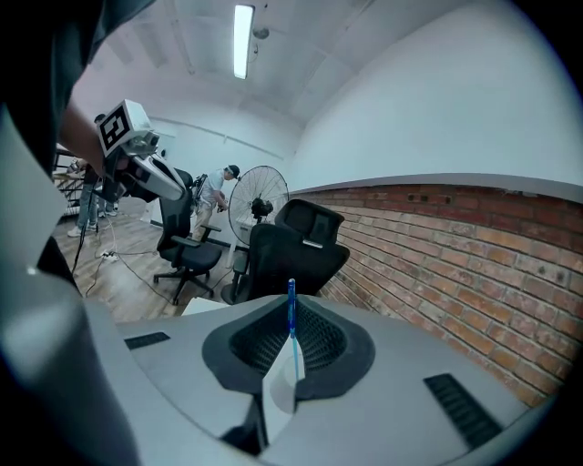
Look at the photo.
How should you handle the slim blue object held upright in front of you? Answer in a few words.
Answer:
Grip it gently but securely.
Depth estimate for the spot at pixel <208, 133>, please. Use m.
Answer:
Roughly 2.18 meters.
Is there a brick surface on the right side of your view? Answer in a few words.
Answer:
Yes, there is.
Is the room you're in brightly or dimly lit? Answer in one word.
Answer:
Brightly
